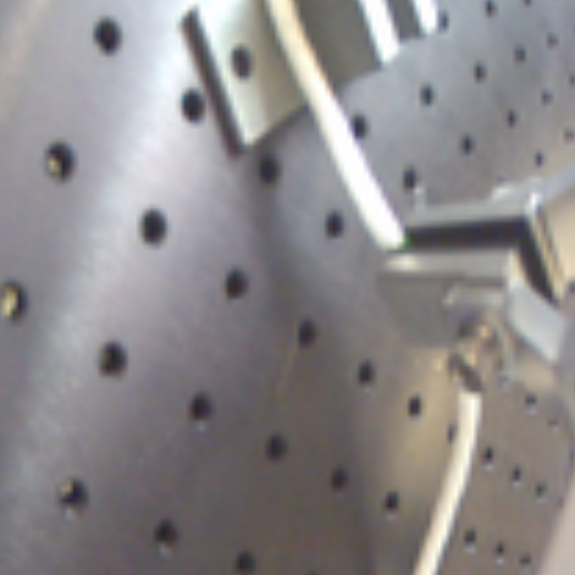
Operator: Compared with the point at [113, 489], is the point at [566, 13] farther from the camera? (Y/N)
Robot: Y
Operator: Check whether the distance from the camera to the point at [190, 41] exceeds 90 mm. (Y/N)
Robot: Y
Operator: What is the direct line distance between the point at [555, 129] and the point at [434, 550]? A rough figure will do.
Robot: 155 mm
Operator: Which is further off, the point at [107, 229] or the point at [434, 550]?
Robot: the point at [434, 550]
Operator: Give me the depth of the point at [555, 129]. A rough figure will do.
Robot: 245 mm
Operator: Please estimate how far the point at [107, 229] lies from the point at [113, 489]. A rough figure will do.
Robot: 44 mm
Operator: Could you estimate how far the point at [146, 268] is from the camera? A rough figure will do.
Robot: 131 mm
